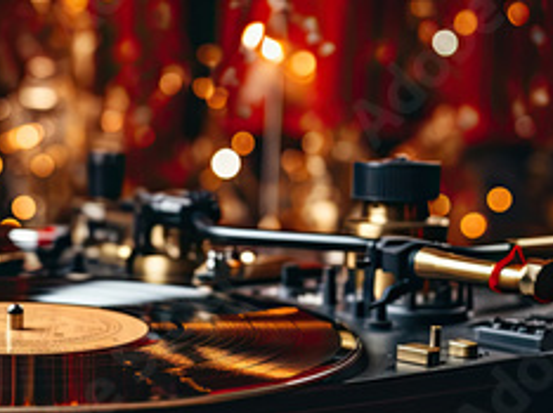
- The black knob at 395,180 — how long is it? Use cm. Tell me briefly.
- Probably 4.1 cm.
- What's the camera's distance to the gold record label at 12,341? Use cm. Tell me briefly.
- Roughly 70.4 cm from the viewpoint.
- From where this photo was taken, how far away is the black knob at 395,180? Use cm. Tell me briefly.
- Approximately 79.2 cm.
